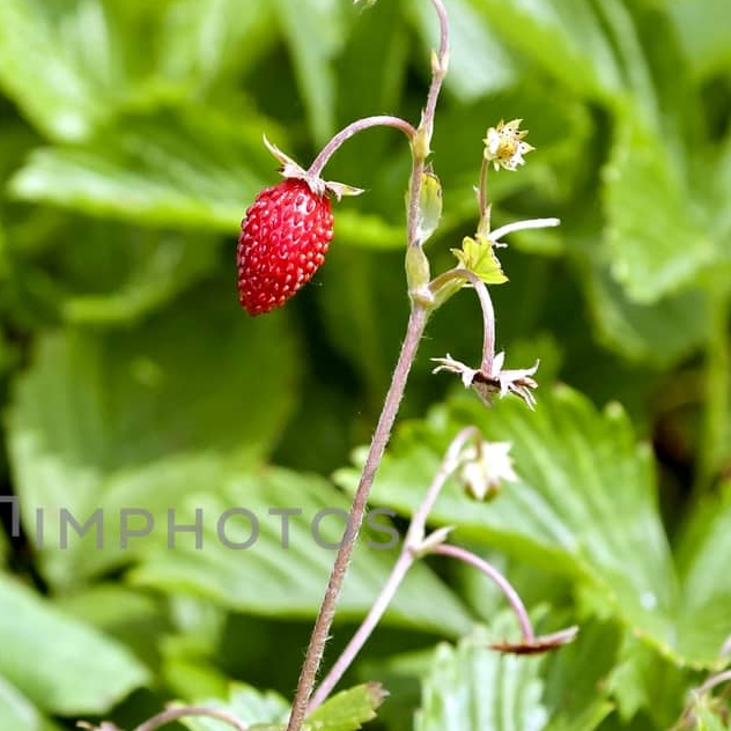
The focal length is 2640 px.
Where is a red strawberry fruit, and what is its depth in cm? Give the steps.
Pixel: (282, 244)
Edges: (250, 316), (309, 183)
Span in pixels = √((309 − 250)² + (316 − 183)²) = 145 px
True span ≈ 1.6 cm
Depth = focal length × true span / span in pixels = 2640 × 1.6 / 145 = 29.1 cm
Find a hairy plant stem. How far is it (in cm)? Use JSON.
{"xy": [362, 482], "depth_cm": 28.6}
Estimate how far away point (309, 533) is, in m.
0.397
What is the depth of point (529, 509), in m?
0.375
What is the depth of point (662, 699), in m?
0.358
